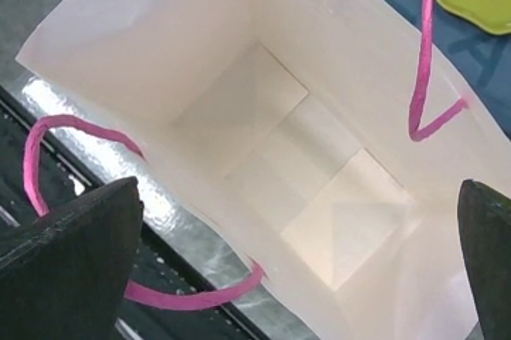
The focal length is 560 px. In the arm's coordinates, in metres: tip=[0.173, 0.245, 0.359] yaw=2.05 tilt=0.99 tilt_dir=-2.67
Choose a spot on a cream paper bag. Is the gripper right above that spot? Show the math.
Cream paper bag: pixel (235, 122)
Going straight down, the gripper lands at: (311, 192)
Error right in the image: about -0.067 m
Error up in the image: about 0.063 m
Image right, in the arm's axes = (cos(yaw), sin(yaw)) = (cos(2.05), sin(2.05)) = (-0.461, 0.887)
Image up, in the arm's axes = (-sin(yaw), cos(yaw)) = (-0.887, -0.461)
Move = error right * image right + error up * image up = -0.067 * (-0.461, 0.887) + 0.063 * (-0.887, -0.461) = (-0.025, -0.088) m
New position = tip + move = (0.173, 0.245) + (-0.025, -0.088) = (0.148, 0.157) m
Length of the move = sqrt((-0.025)^2 + (-0.088)^2) = 0.091 m
Lined up (within 0.02 m)? 0.091 >= 0.02, so no
